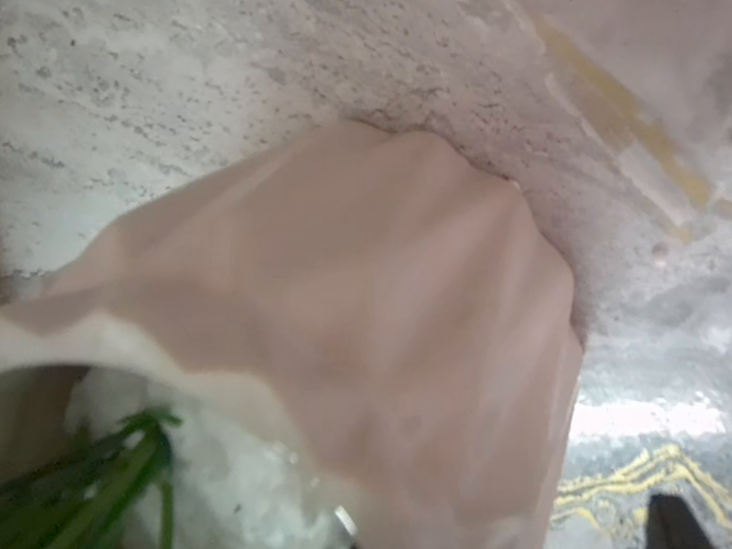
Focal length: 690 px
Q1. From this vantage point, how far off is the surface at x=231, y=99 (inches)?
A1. 6.5 in

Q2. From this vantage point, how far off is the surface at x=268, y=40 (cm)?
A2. 15.5 cm

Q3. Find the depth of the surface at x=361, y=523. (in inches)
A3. 3.3 in

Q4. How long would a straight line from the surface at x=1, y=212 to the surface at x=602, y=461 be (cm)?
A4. 16.5 cm

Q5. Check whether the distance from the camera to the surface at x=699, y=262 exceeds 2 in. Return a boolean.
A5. true

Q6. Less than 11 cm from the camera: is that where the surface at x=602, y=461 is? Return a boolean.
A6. false

